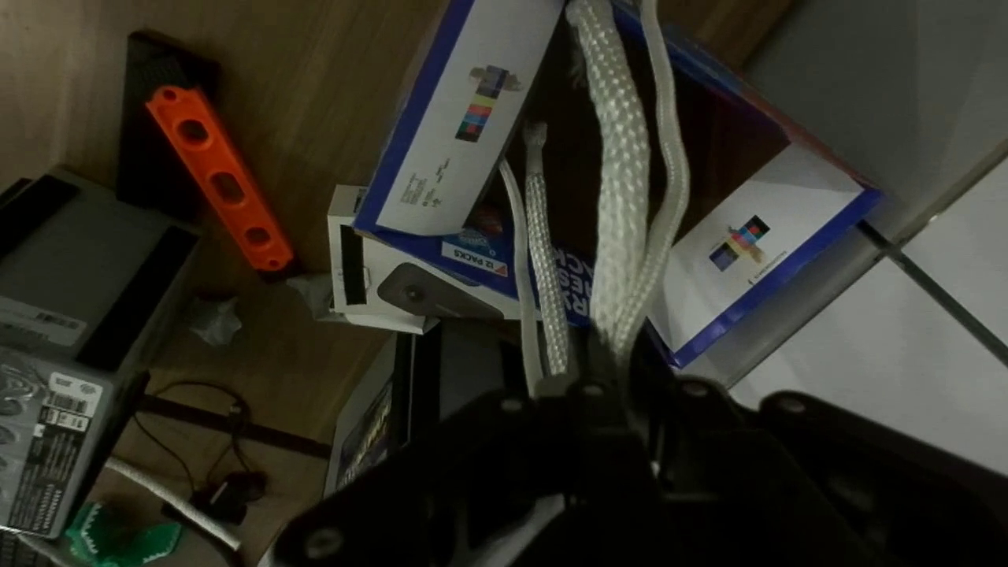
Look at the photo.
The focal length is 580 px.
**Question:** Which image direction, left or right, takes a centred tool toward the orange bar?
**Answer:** left

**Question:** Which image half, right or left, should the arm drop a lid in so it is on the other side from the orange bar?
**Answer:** right

